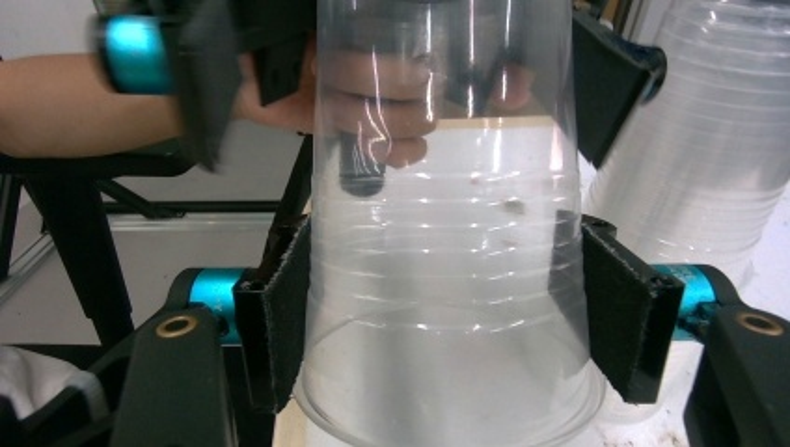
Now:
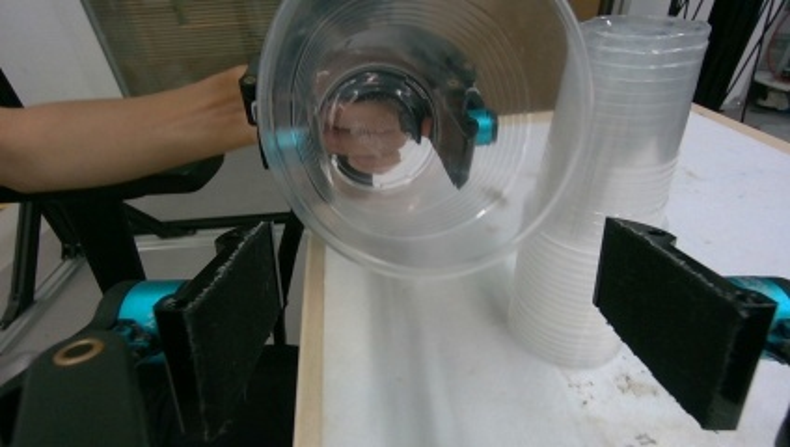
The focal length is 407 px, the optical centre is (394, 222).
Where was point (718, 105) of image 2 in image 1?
hidden
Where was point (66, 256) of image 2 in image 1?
[45, 231]
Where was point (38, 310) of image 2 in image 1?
[11, 285]
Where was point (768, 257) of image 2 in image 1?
out of view
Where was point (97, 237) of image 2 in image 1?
[67, 218]
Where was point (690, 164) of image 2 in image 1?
hidden
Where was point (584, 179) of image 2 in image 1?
[655, 198]
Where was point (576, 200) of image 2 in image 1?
[641, 223]
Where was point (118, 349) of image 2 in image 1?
on the gripper
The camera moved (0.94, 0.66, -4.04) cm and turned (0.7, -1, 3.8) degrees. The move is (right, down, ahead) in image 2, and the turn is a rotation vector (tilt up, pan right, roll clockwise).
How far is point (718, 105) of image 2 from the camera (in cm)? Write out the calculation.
In image 1: hidden, so can't triangulate
Depth by eye: about 129.6 cm
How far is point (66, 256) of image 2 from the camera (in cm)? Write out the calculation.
In image 1: (45, 231)
Lens distortion: small
With the camera's turn undone = (45, 231) rotated by (-0.7, 1, -3.8) degrees = (58, 258)
Parallax in x = 58 - 66 = -8 px, too small to triangulate
Depth by eye: about 141.8 cm
